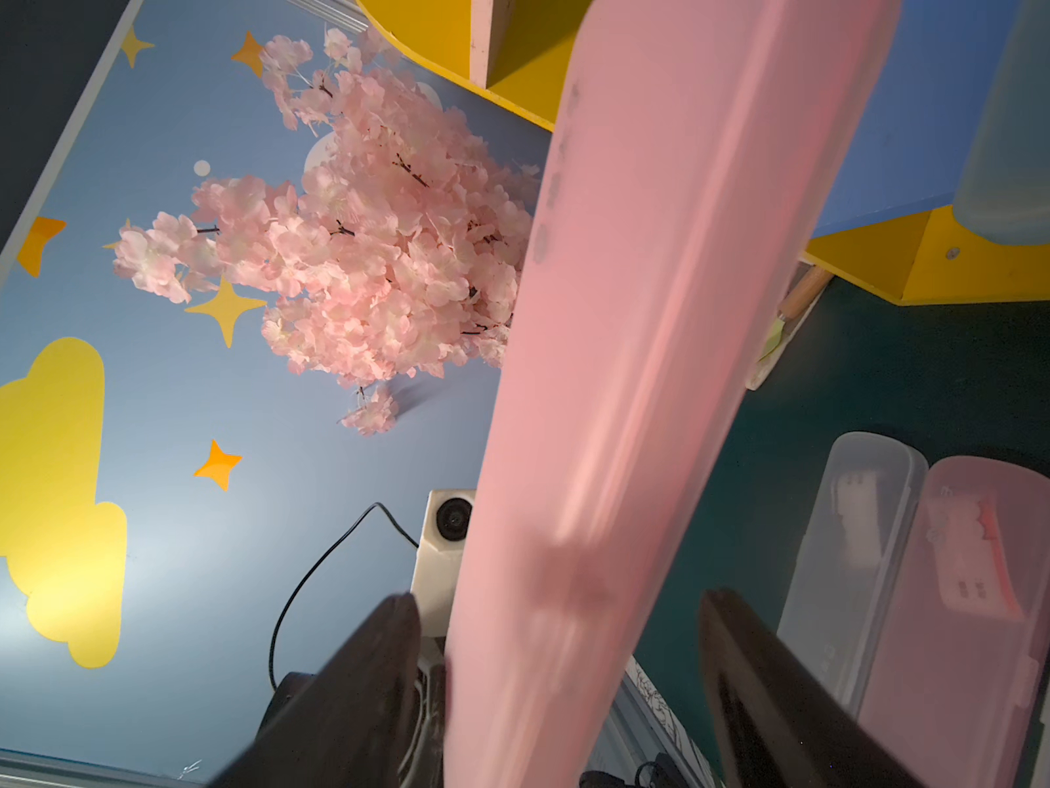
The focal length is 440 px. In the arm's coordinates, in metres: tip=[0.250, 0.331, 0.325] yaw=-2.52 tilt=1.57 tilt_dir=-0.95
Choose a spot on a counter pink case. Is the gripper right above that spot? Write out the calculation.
Counter pink case: at (976, 597)
Where the gripper would land: right of the picture
Gap right in the picture ~ -0.034 m
Gap up in the picture ~ 0.125 m
Picture right, in the arm's axes = (cos(yaw), sin(yaw)) = (cos(-2.52), sin(-2.52)) = (-0.813, -0.582)
Picture up, in the arm's axes = (-sin(yaw), cos(yaw)) = (0.582, -0.813)
Move = gap right * picture right + gap up * picture up = -0.034 * (-0.813, -0.582) + 0.125 * (0.582, -0.813) = (0.100, -0.082) m
New position = tip + move = (0.250, 0.331) + (0.100, -0.082) = (0.350, 0.249) m
Distance to move = sqrt(0.100**2 + (-0.082)**2) = 0.129 m
Lined up (within 0.02 m)? 0.129 >= 0.02, so no
